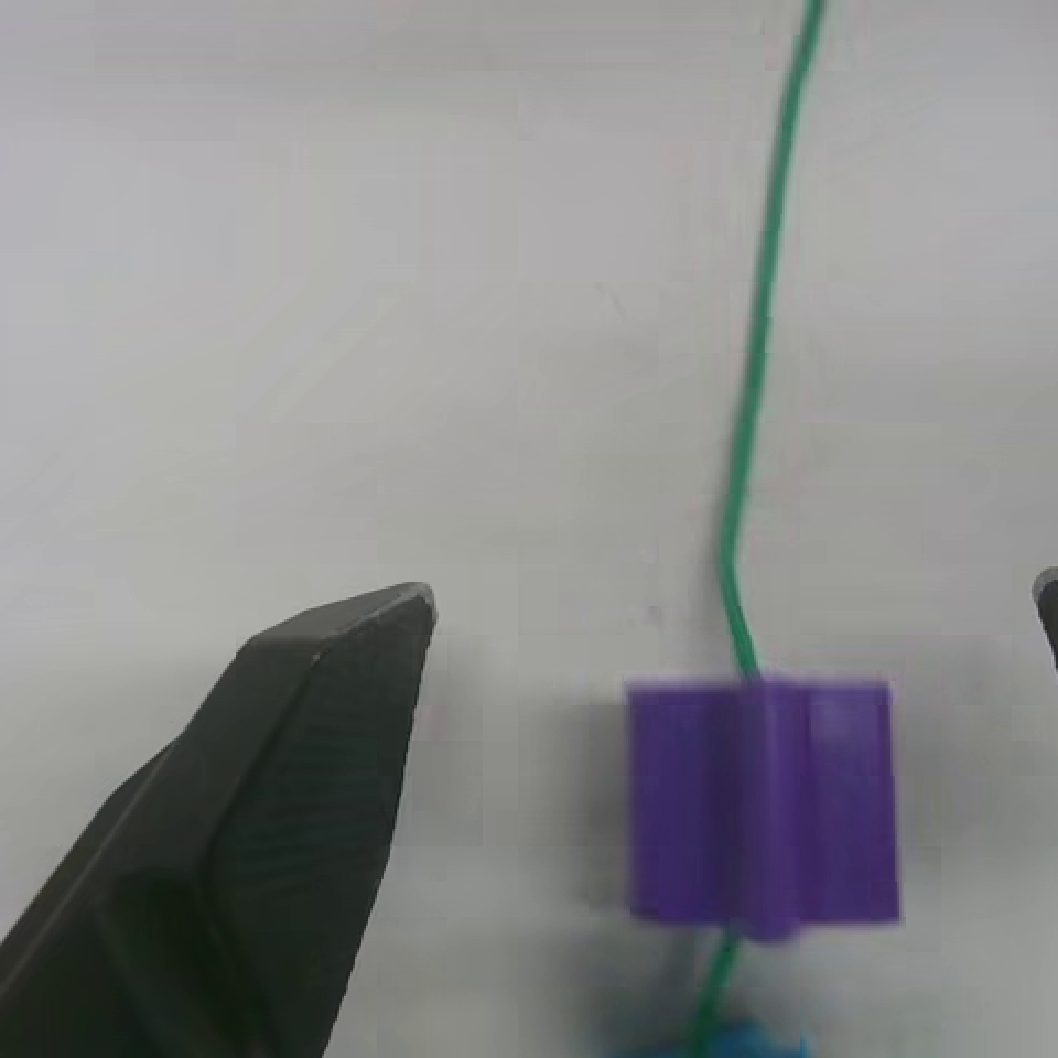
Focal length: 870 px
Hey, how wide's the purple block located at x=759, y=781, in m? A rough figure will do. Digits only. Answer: 0.03
